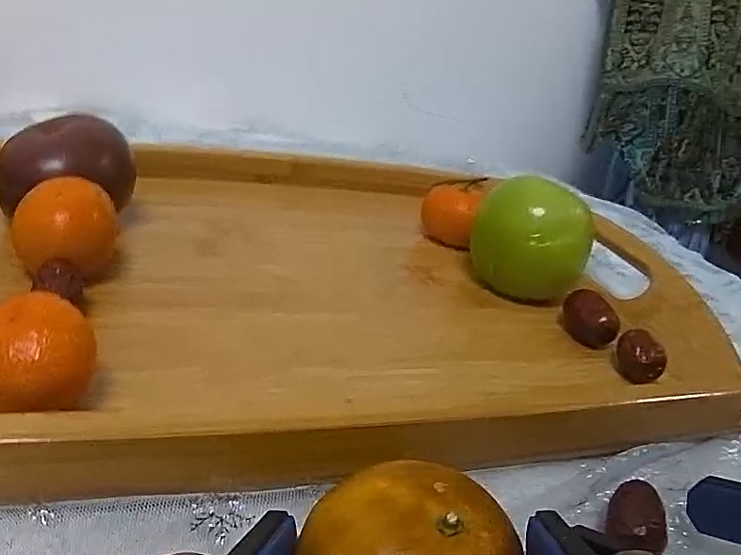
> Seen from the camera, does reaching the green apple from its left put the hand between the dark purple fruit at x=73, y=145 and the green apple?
Yes
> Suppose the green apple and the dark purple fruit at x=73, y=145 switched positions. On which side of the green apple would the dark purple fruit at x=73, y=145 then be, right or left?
Right
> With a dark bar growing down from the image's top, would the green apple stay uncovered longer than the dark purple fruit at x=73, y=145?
Yes
